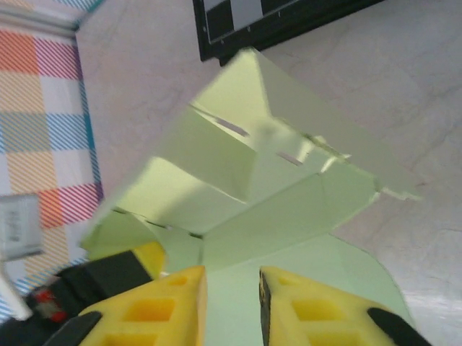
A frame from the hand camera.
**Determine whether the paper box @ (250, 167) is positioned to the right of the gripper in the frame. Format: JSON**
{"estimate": true}

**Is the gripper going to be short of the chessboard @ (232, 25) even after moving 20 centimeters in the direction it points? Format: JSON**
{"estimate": true}

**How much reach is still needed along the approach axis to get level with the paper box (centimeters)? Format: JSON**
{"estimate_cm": 6.5}

